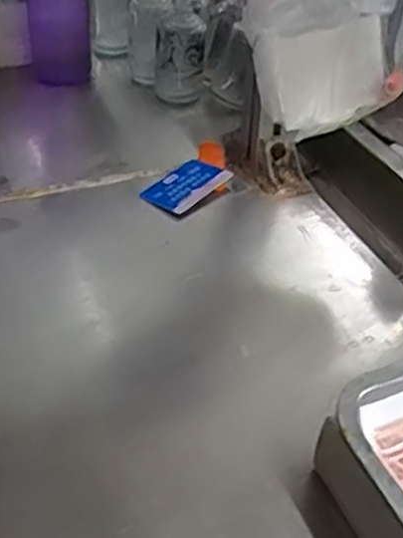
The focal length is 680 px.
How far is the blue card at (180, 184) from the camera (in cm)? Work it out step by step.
Opposite edges: (139, 196), (233, 175)
Actual span ≈ 9.4 cm
Span in the image = sqrt((233 - 139)^2 + (196 - 175)^2) = 96 px
Depth = focal length * actual span / span in the image = 680 * 9.4 / 96 = 66.6 cm
